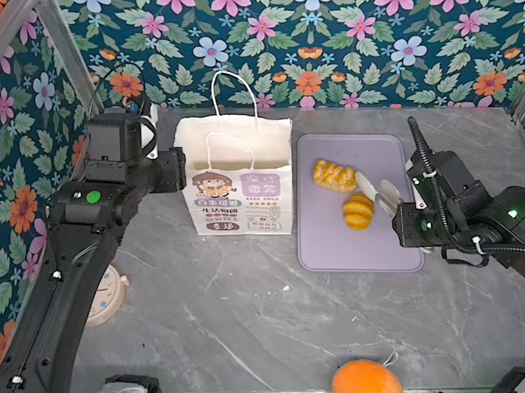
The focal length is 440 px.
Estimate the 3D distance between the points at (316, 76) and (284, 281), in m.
0.546
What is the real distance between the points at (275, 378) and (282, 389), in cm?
2.3
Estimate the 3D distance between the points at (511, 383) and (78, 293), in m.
0.631
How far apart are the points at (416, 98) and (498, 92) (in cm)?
22.7
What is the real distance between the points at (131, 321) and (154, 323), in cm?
4.8
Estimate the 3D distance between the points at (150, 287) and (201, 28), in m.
0.607
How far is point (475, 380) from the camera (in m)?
0.802
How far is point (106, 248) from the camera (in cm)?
49.6
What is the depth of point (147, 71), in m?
1.173
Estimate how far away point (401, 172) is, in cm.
109.1
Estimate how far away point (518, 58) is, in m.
1.137
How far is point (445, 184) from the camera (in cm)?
54.7
